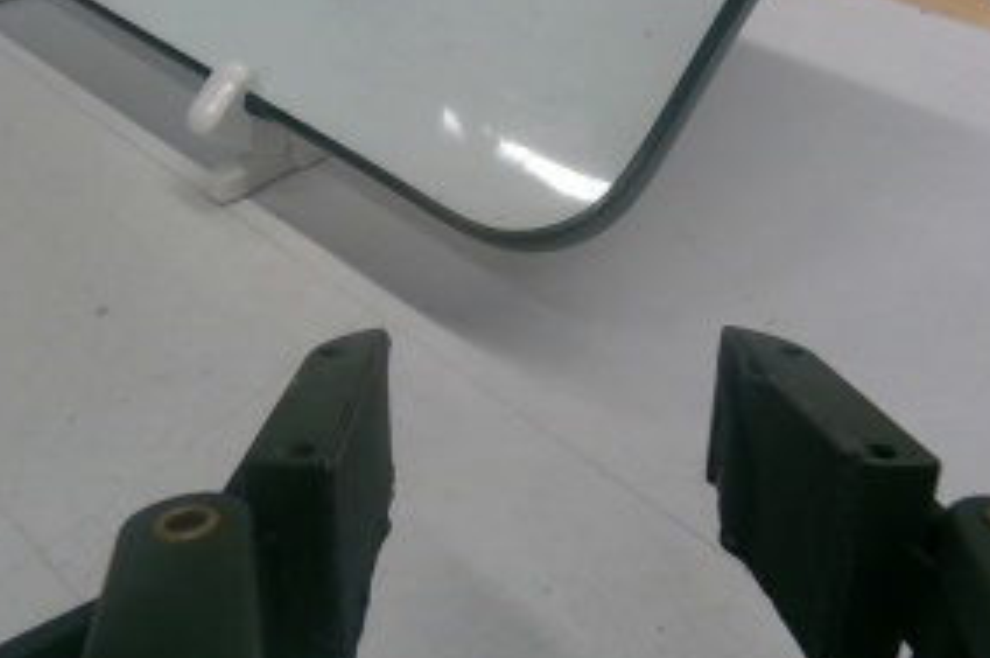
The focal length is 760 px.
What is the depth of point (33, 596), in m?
0.147
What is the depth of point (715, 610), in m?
0.153
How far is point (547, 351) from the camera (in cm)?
19.6
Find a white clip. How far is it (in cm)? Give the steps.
Location: (271, 152)
Edge pixels: (197, 95), (270, 180)
Size in pixels = sqrt((270 - 197)^2 + (180 - 95)^2) = 112 px
True size ≈ 3.3 cm
Distance from the camera = focal length * true size / size in pixels = 760 * 3.3 / 112 = 22.4 cm
